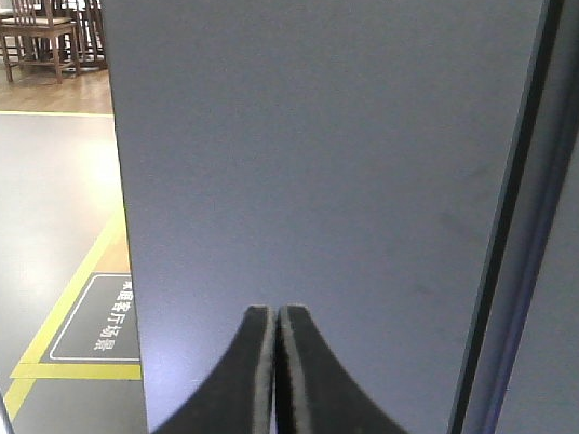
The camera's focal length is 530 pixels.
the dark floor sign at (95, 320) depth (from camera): 160.5 centimeters
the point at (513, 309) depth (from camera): 62.2 centimeters
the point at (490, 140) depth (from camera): 53.4 centimeters
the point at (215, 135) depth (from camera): 51.7 centimeters
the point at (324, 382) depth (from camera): 8.5 centimeters
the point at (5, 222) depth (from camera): 217.8 centimeters
